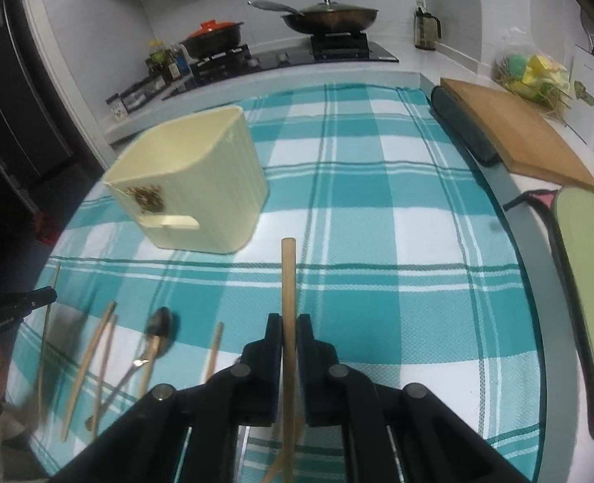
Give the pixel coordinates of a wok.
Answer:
(328, 17)

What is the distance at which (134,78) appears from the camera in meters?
0.74

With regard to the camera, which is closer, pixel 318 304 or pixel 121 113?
pixel 318 304

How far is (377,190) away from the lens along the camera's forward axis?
11.87 inches

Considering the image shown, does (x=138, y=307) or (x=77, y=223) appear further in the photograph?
(x=77, y=223)

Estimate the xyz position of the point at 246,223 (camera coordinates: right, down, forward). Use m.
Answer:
(-0.055, -0.020, 0.278)

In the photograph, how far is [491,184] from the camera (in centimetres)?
25.5

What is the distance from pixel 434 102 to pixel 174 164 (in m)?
0.48

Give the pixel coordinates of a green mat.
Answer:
(592, 273)

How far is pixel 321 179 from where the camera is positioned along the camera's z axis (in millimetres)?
331

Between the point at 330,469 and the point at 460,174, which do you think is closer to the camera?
the point at 330,469

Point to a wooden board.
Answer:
(515, 137)

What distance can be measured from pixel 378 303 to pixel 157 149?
1.087ft

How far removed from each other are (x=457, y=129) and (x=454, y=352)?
34.2 cm

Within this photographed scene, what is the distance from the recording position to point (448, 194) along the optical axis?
0.921 ft

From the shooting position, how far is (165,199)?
8.60 inches

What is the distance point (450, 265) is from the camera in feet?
0.73

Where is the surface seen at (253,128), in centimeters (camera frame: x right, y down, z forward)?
(-8.4, -22.6, 46.6)

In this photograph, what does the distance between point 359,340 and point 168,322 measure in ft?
0.59

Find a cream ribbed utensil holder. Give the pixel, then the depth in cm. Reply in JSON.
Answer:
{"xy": [196, 182], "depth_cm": 20.2}

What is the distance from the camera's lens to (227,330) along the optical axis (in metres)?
0.22
